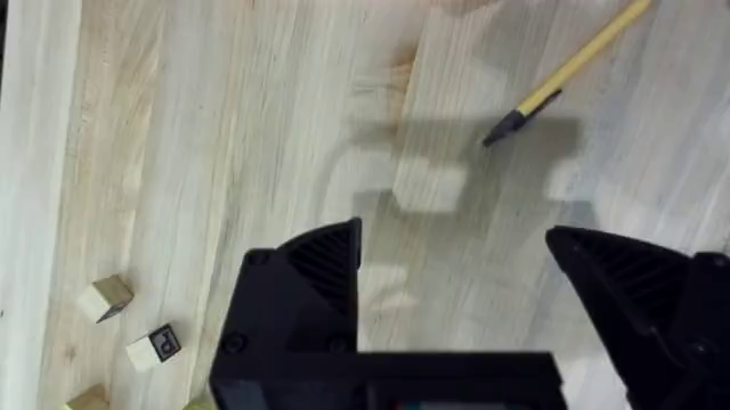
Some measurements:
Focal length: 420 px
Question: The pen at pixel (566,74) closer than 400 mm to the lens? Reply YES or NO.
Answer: YES.

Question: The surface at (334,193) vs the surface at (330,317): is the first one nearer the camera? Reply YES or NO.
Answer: NO.

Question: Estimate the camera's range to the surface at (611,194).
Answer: Approx. 307 mm.

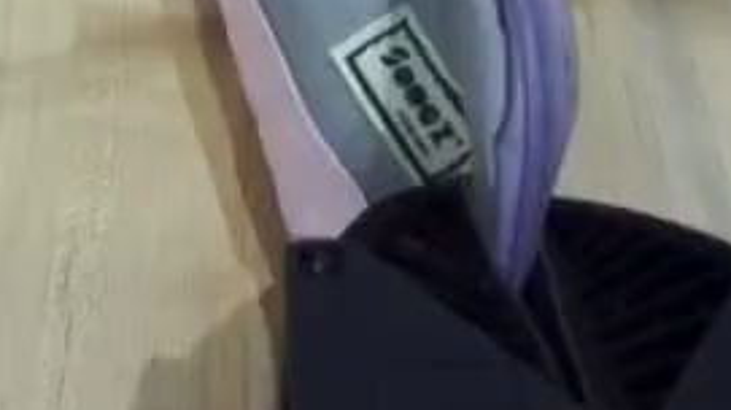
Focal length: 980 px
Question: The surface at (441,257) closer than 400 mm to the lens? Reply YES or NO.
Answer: YES.

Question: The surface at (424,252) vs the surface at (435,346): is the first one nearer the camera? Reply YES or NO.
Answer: NO.

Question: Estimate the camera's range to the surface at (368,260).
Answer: Approx. 160 mm.

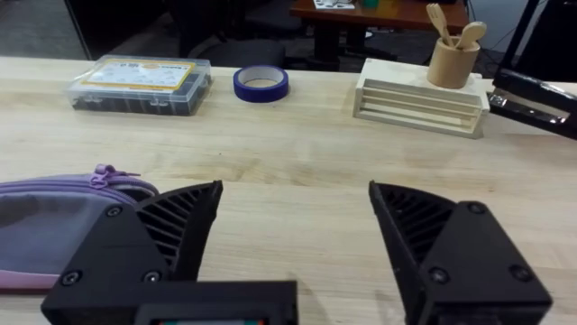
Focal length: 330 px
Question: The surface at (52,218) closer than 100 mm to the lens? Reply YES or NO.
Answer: NO.

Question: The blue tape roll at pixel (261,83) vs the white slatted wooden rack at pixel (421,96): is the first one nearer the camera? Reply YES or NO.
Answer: NO.

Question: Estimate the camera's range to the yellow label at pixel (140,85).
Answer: Approx. 513 mm.

